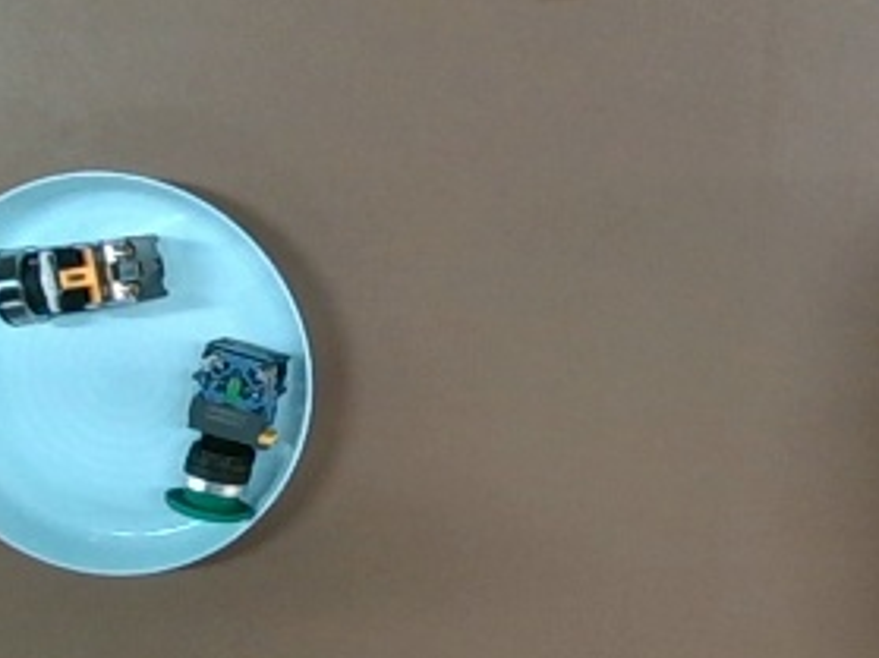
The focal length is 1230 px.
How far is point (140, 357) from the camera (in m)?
0.562
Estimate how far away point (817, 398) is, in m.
0.563
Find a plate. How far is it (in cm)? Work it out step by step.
Pixel: (48, 423)
Opposite edges: (107, 174), (107, 574)
Apparent span = 574 - 174 = 400 px
Real span ≈ 18.3 cm
Depth = focal length · real span / apparent span = 1230 · 18.3 / 400 = 56.3 cm
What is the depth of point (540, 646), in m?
0.582
